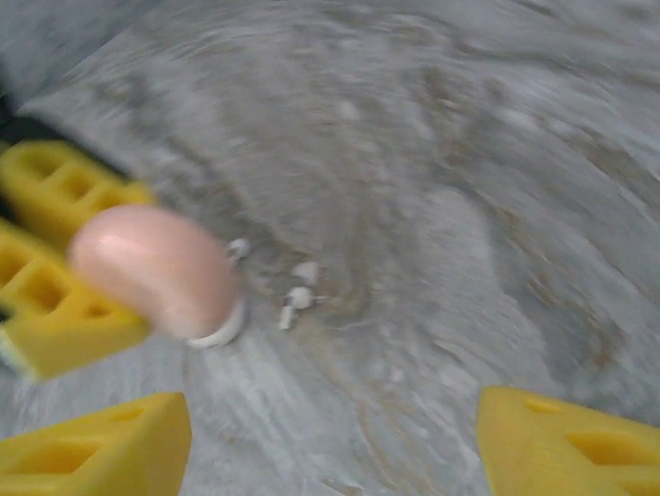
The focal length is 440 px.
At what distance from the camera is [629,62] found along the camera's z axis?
0.374 meters

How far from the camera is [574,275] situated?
285 millimetres

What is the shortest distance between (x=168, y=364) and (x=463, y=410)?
20.7 centimetres

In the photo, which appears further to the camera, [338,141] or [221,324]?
[338,141]

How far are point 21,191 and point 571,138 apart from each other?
1.189 feet

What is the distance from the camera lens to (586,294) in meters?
0.277

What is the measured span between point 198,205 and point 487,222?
251mm

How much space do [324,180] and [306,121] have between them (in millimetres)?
85

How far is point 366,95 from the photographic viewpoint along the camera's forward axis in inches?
17.03

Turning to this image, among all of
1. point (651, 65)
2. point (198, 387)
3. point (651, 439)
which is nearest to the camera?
point (651, 439)

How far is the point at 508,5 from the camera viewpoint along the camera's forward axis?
45.8cm

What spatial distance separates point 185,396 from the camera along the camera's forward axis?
0.304m

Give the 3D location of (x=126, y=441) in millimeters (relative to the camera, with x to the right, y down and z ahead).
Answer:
(-32, 31, 69)

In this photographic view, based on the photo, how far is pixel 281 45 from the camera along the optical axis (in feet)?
1.701

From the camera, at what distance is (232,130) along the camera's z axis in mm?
453

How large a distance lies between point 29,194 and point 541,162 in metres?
0.333

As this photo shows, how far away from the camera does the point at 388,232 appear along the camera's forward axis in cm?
33.8

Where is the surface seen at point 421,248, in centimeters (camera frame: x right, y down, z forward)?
(6.7, 0.0, 32.4)

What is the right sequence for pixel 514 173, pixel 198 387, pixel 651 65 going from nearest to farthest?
pixel 198 387 < pixel 514 173 < pixel 651 65

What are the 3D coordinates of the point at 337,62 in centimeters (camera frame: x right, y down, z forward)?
(0.8, -20.1, 47.3)

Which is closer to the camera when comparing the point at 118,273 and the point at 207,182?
the point at 118,273

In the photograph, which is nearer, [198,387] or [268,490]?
[268,490]

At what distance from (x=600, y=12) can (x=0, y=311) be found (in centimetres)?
52.0
